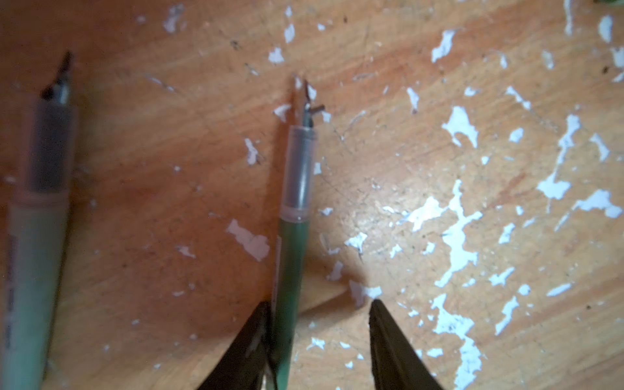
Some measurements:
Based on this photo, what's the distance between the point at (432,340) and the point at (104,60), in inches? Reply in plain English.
~6.9 in

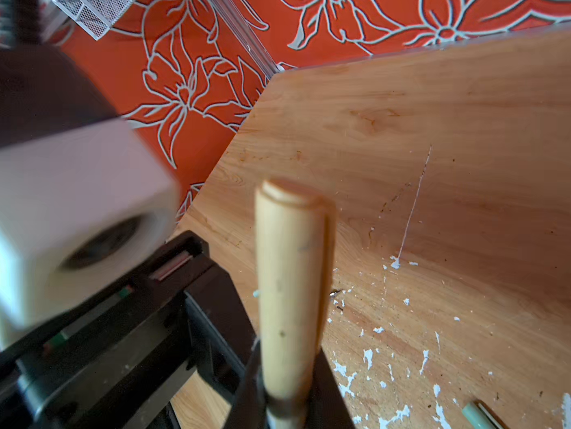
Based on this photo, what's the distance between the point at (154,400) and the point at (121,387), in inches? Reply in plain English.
~0.6 in

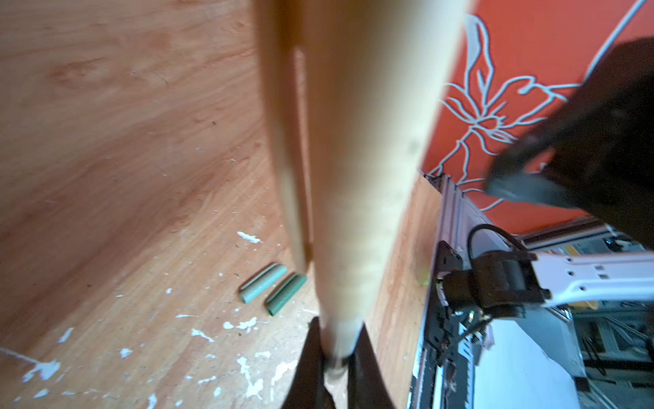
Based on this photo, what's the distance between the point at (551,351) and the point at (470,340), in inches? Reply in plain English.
~12.4 in

